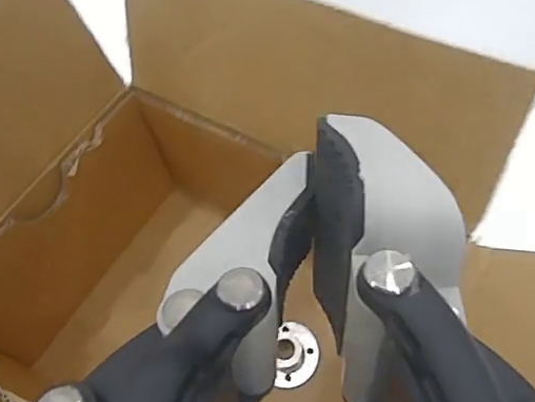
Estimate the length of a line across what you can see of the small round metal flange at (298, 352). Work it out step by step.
Actual size ≈ 5.5 cm
Edges: (296, 388), (300, 324)
Apparent size = √((300 - 296)² + (388 - 324)²) = 64 px
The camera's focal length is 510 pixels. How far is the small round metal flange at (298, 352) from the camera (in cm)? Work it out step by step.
Depth = focal length · actual size / apparent size = 510 · 5.5 / 64 = 43.8 cm
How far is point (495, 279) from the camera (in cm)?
29.0
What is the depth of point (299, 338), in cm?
46.4
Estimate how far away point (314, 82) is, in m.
0.345
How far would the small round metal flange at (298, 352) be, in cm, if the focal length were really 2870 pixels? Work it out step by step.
Depth = focal length · actual size / apparent size = 2870 · 5.5 / 64 = 246.6 cm
